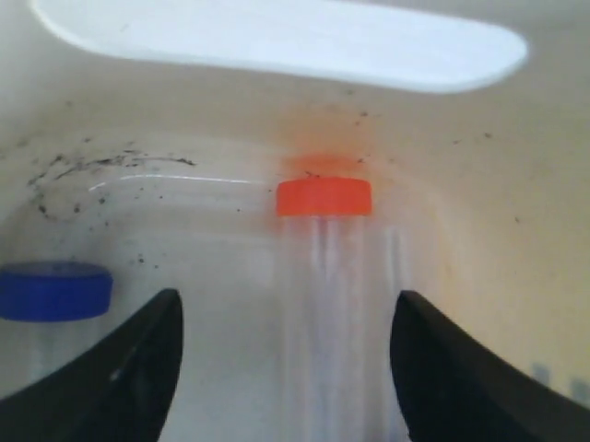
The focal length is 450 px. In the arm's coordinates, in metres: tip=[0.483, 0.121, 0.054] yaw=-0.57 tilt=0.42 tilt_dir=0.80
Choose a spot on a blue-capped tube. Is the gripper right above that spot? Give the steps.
Blue-capped tube: at (55, 291)
Spot straight below the gripper: (278, 295)
Error right in the image: about -0.067 m
Error up in the image: about 0.006 m
Image right, in the arm's axes = (cos(yaw), sin(yaw)) = (cos(-0.57), sin(-0.57)) = (0.842, -0.540)
Image up, in the arm's axes = (-sin(yaw), cos(yaw)) = (0.540, 0.842)
Move = error right * image right + error up * image up = -0.067 * (0.842, -0.540) + 0.006 * (0.540, 0.842) = (-0.053, 0.041) m
Goal = tip + move = (0.483, 0.121) + (-0.053, 0.041) = (0.430, 0.162) m
Length of the move = sqrt((-0.053)^2 + 0.041^2) = 0.067 m
Lined up (within 0.02 m)? 0.067 >= 0.02, so no
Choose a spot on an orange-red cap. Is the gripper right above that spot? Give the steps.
Orange-red cap: at (324, 197)
Spot straight below the gripper: (278, 295)
Error right in the image: about 0.012 m
Error up in the image: about 0.035 m
Image right, in the arm's axes = (cos(yaw), sin(yaw)) = (cos(-0.57), sin(-0.57)) = (0.842, -0.540)
Image up, in the arm's axes = (-sin(yaw), cos(yaw)) = (0.540, 0.842)
Move = error right * image right + error up * image up = 0.012 * (0.842, -0.540) + 0.035 * (0.540, 0.842) = (0.029, 0.023) m
Goal = tip + move = (0.483, 0.121) + (0.029, 0.023) = (0.512, 0.144) m
Length of the move = sqrt(0.029^2 + 0.023^2) = 0.037 m
Lined up (within 0.02 m)? 0.037 >= 0.02, so no
